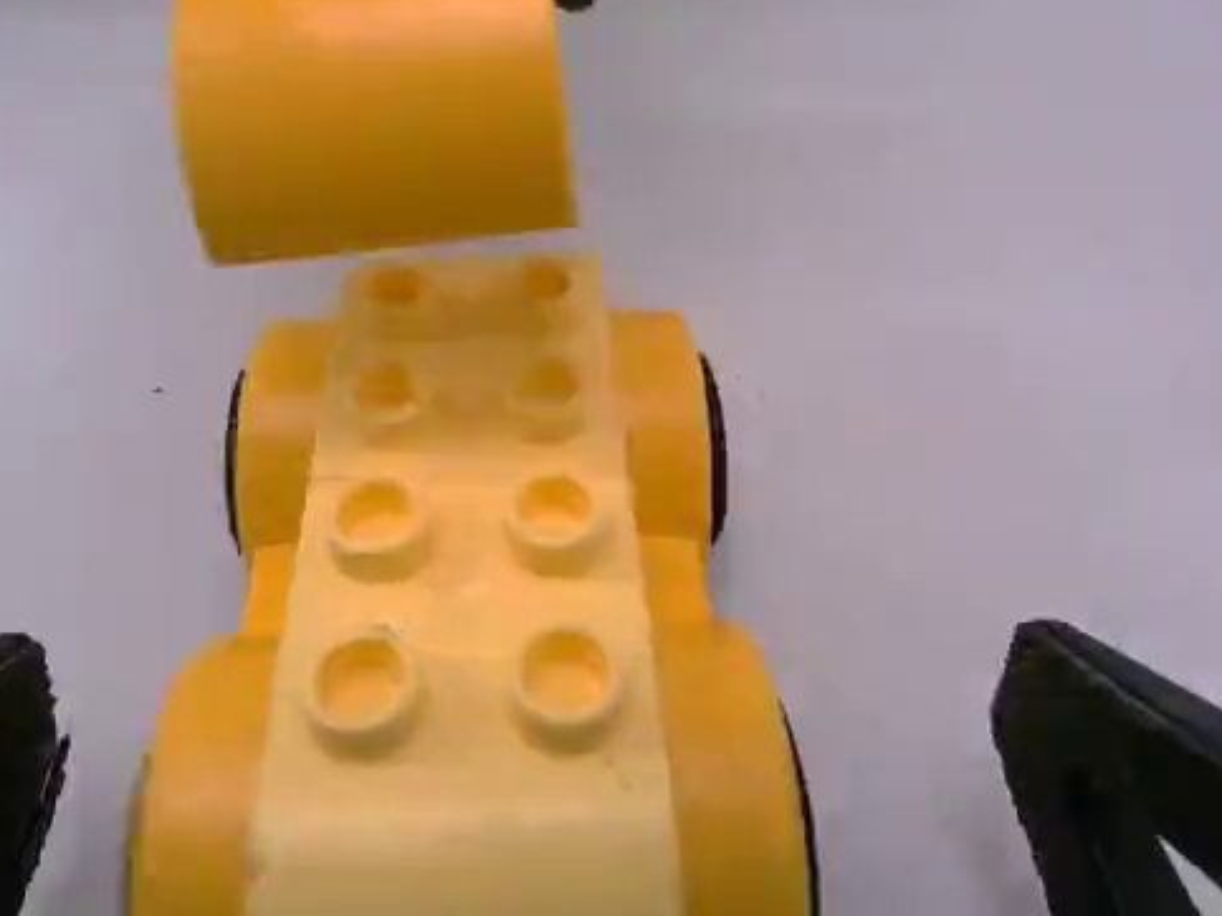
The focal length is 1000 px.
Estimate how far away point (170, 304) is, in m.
0.179
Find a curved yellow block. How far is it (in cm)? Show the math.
Location: (365, 61)
Opposite edges: (176, 41), (553, 0)
Span in pixels = sqrt((553 - 176)^2 + (41 - 0)^2) = 379 px
True span: about 2.9 cm
Depth = focal length * true span / span in pixels = 1000 * 2.9 / 379 = 7.7 cm
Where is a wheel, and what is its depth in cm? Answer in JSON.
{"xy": [231, 436], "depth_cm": 12.5}
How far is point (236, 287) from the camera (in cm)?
18.2
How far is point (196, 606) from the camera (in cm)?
13.2
